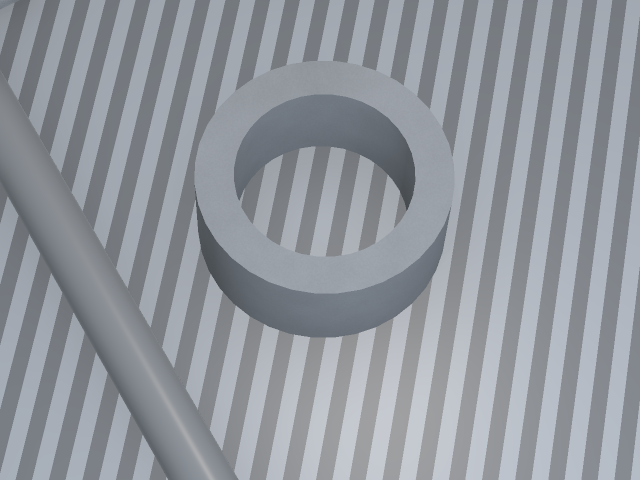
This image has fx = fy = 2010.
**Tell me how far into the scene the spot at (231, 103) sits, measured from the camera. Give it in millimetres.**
854 mm

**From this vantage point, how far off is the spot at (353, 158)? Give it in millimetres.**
899 mm

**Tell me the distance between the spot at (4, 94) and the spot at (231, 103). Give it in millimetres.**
104 mm

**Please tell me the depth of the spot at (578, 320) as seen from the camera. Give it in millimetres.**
868 mm

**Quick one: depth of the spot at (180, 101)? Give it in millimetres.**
909 mm

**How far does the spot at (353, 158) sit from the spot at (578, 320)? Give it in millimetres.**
124 mm

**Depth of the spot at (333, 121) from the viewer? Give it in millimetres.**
879 mm

